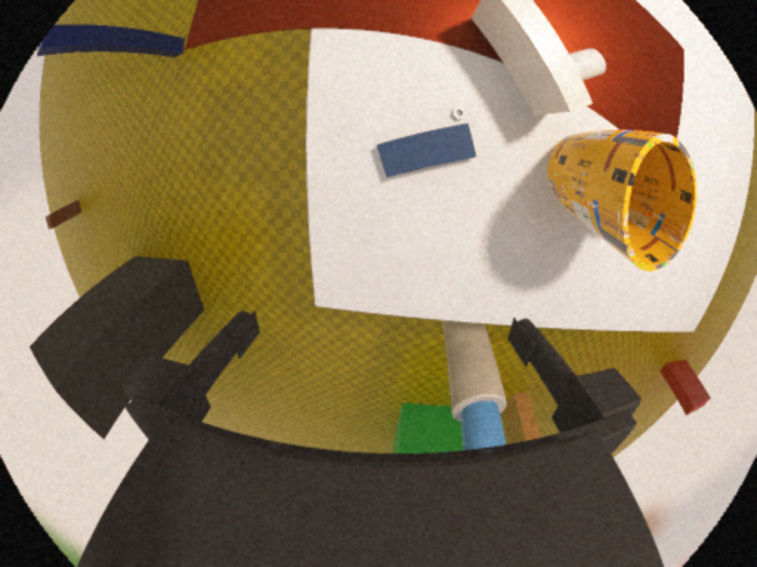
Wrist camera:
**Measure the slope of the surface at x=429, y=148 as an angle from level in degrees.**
0

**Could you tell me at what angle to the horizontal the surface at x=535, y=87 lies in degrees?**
90

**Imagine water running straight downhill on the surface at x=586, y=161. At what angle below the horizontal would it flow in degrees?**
87

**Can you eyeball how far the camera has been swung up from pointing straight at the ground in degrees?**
32

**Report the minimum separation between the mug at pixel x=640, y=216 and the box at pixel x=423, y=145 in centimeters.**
7.4

